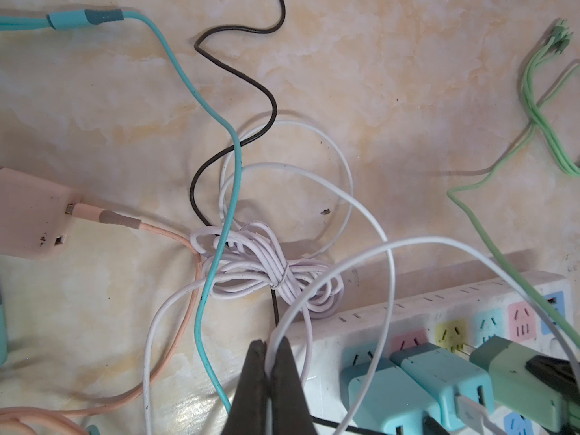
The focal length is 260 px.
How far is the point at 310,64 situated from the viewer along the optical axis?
0.216m

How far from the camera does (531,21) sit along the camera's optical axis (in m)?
0.317

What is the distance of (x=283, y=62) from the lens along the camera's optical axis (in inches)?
8.15

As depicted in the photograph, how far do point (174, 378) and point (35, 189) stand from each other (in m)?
0.141

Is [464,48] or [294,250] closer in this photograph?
[294,250]

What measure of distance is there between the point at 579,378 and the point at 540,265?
18.7 cm

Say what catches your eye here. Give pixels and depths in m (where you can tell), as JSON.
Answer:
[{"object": "thin white cable", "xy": [415, 238]}, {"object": "plug", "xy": [514, 373], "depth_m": 0.189}, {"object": "pink charger", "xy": [10, 213], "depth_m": 0.125}]

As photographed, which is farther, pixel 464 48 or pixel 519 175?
pixel 519 175

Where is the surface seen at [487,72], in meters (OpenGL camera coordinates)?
(0.205, 0.143, -0.292)

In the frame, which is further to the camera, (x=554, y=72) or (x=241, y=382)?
(x=554, y=72)

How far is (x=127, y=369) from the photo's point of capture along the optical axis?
6.70 inches

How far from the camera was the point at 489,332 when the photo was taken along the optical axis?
0.815ft

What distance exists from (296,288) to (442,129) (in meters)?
0.206

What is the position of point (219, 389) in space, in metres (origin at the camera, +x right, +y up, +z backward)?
(-0.046, -0.103, -0.171)

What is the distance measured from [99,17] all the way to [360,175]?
0.710 ft

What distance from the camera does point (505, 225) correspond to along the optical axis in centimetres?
30.2

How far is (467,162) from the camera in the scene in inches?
11.09

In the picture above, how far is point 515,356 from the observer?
0.200 m
